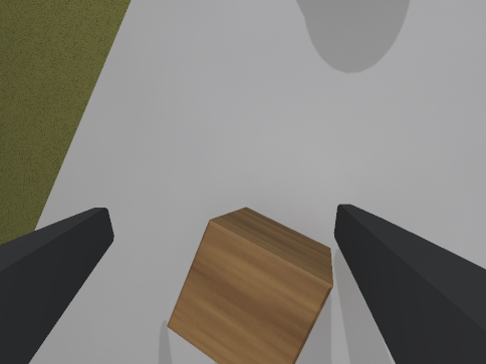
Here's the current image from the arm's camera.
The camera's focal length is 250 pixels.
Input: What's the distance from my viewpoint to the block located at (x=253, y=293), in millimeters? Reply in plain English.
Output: The estimated depth of the block located at (x=253, y=293) from the camera is 80 mm.
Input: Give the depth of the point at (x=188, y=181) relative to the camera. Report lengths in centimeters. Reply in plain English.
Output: The camera sees the point at (x=188, y=181) at a depth of 13.7 cm.
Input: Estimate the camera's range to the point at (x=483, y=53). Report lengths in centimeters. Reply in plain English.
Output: The distance from the camera to the point at (x=483, y=53) is 9.5 cm.
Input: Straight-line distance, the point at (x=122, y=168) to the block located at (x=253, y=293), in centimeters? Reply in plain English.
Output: The distance from the point at (x=122, y=168) to the block located at (x=253, y=293) is 11.5 cm.
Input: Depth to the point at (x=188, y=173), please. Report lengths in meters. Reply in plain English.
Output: From where the picture was taken, the point at (x=188, y=173) is about 0.137 m away.
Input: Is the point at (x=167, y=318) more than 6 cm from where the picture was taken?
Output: Yep
